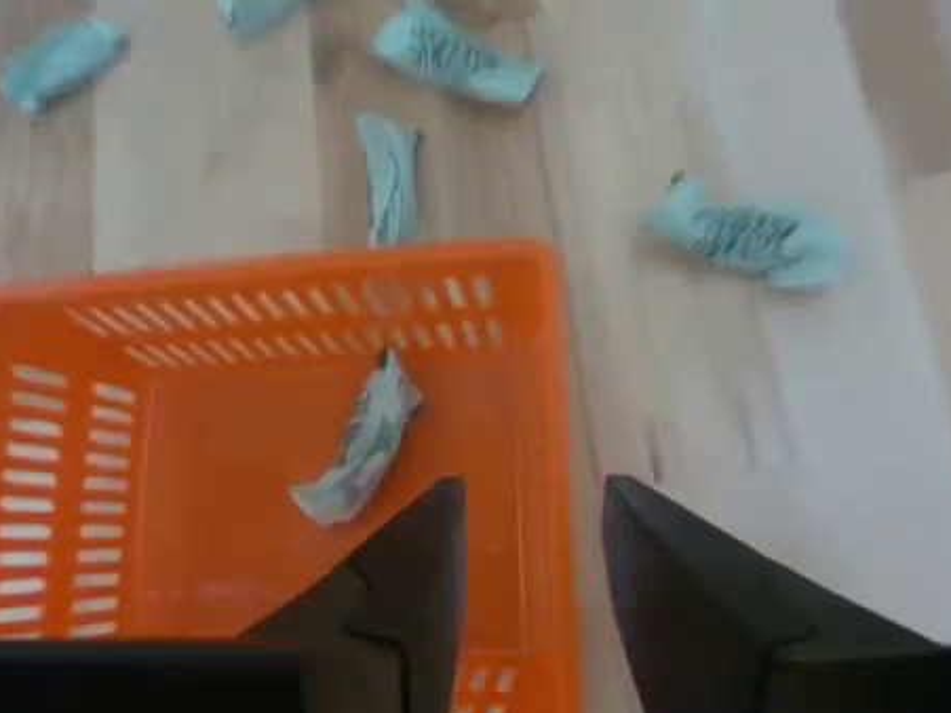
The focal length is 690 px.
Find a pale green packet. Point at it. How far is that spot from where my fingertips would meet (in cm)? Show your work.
Where the fingertips would meet: at (535, 501), depth ≈ 10.9 cm
Pale green packet: at (422, 45), depth ≈ 23.6 cm
Forward = object depth - fingertip depth = 23.6 - 10.9 = 12.7 cm
Right of the fingertips ≈ -2.7 cm
Down from the fingertips ≈ -13.6 cm
Distance = √(forward² + right² + down²) = √(12.7² + (-2.7)² + (-13.6)²) = 18.8 cm
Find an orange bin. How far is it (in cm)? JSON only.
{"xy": [165, 380], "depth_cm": 22.2}
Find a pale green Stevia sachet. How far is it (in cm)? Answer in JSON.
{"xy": [81, 45], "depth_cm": 25.5}
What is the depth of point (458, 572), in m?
0.086
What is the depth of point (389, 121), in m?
0.230
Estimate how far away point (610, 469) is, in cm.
19.7
